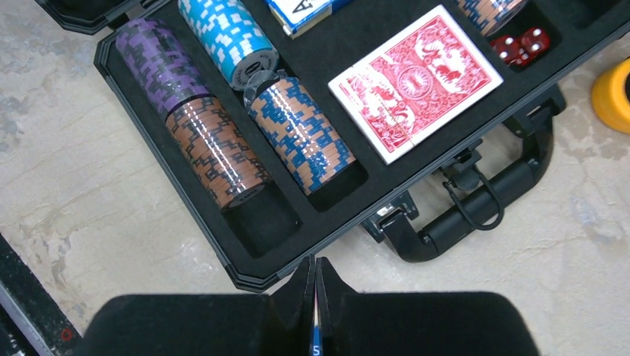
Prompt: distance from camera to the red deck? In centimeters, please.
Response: 20.4 cm

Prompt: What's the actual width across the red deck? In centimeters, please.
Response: 9.1 cm

